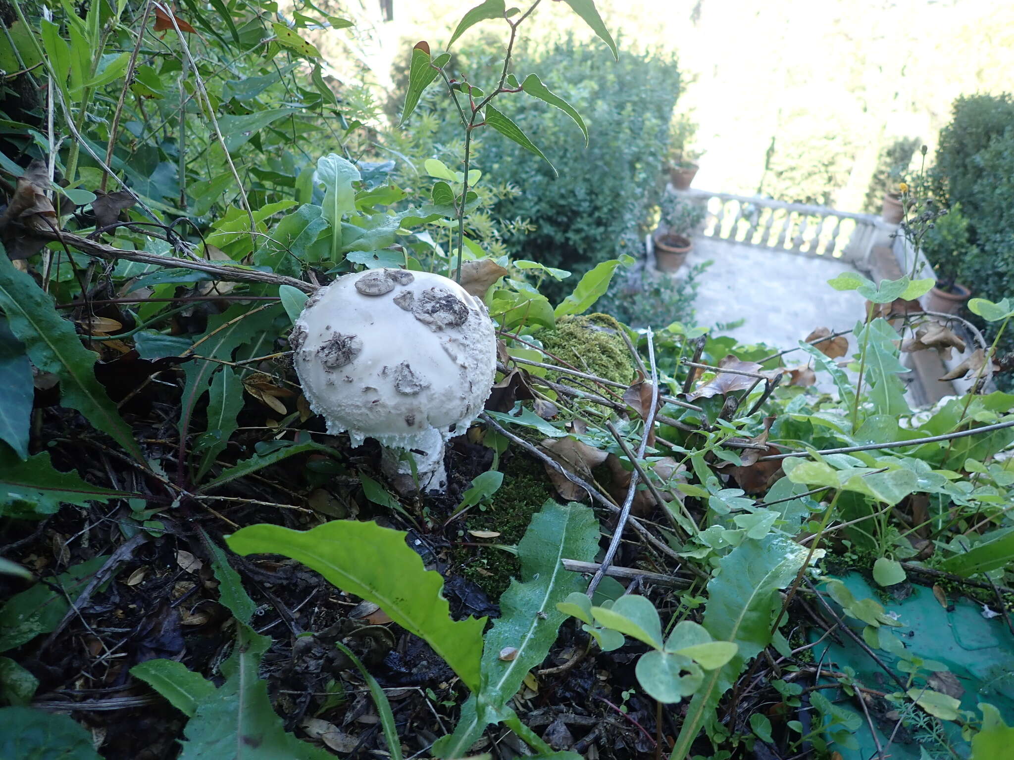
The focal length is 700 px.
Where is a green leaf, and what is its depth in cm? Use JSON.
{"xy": [378, 581], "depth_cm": 25.7}
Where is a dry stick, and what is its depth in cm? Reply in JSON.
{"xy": [172, 261], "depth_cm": 32.2}
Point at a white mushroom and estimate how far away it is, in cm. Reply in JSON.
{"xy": [396, 364], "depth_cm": 32.1}
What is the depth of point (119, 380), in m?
0.353
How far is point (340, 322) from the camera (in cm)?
32.4
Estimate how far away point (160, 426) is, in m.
0.365
